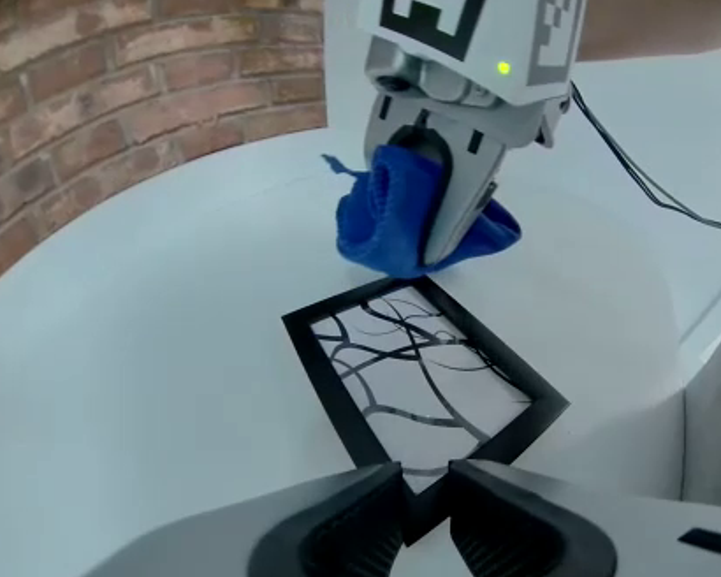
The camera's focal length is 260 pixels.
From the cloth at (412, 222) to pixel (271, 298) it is 0.127 meters.
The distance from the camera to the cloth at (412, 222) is 0.159 meters.
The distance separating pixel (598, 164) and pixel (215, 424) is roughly 0.680 meters.
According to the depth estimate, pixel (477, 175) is 0.131 meters from the camera.
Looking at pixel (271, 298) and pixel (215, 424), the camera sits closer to pixel (215, 424).
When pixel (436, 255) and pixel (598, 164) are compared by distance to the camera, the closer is pixel (436, 255).
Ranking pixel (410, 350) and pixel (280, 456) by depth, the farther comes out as pixel (410, 350).
